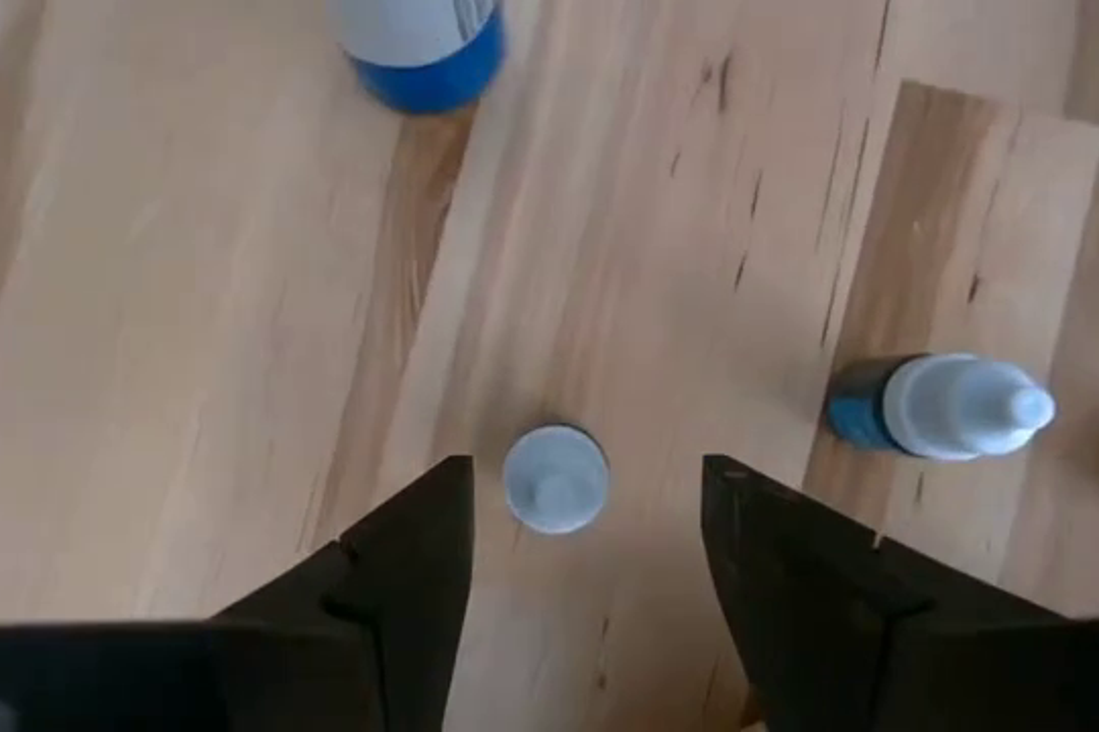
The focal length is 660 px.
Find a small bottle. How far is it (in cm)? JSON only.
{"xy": [953, 407], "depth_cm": 10.0}
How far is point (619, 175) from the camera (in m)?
0.142
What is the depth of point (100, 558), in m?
0.141
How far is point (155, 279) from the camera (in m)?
0.144
